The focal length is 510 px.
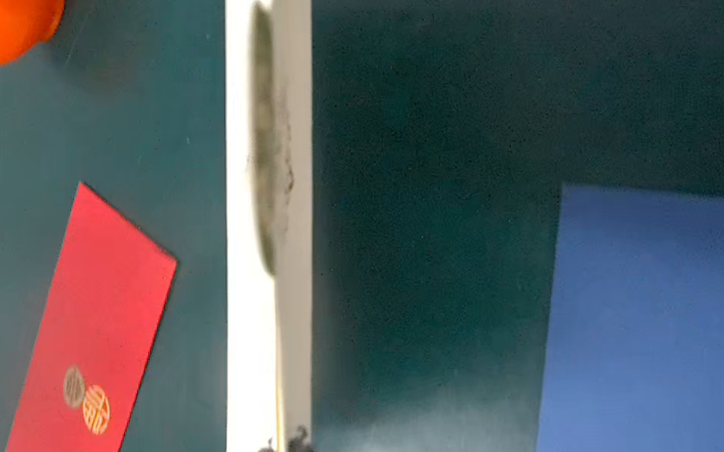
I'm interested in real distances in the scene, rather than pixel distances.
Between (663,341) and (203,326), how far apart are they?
0.19 metres

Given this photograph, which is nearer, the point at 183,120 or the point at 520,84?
the point at 520,84

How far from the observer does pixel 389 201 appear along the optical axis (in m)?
0.22

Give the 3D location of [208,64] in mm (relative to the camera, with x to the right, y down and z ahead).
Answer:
(-84, -83, 265)

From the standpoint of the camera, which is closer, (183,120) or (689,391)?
(689,391)

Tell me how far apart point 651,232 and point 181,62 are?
0.23 metres

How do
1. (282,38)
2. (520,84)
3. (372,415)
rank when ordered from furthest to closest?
(372,415), (520,84), (282,38)

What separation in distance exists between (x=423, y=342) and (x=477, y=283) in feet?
0.10

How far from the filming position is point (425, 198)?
0.21 meters

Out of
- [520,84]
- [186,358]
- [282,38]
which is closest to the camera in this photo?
[282,38]

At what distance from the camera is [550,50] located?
0.19 meters

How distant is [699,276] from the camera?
0.17 meters

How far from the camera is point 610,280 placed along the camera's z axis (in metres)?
0.18

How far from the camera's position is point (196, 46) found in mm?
270

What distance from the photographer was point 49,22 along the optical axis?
32.5 cm

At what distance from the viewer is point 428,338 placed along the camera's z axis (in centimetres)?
20.9

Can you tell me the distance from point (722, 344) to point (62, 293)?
1.117 ft

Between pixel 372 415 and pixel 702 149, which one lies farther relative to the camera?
pixel 372 415

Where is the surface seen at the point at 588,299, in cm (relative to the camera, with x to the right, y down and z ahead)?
(7.1, 2.1, 18.4)

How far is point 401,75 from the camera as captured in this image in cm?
21.4

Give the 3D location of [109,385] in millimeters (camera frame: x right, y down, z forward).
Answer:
(-155, 91, 297)

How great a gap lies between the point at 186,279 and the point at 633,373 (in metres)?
0.20

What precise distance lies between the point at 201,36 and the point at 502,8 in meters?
0.16
